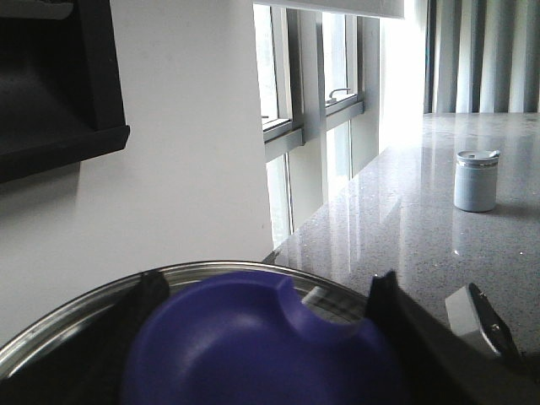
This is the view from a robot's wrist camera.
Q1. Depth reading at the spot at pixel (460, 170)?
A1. About 97 cm

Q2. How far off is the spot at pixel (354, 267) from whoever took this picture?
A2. About 77 cm

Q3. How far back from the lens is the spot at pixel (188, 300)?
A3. About 11 cm

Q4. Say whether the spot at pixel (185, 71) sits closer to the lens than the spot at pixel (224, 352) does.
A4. No

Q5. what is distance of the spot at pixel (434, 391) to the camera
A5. About 8 cm

